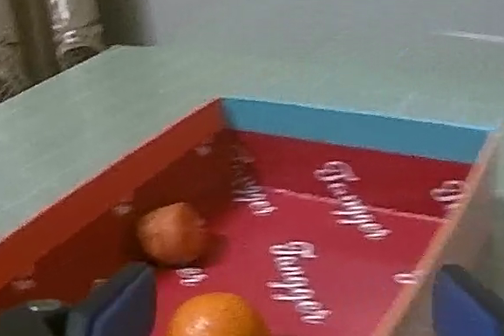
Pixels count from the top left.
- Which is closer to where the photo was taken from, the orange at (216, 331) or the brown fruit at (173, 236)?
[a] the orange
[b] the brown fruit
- a
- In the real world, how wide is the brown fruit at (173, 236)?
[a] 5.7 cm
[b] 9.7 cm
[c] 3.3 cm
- c
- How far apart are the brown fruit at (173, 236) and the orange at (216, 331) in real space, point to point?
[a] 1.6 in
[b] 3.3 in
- b
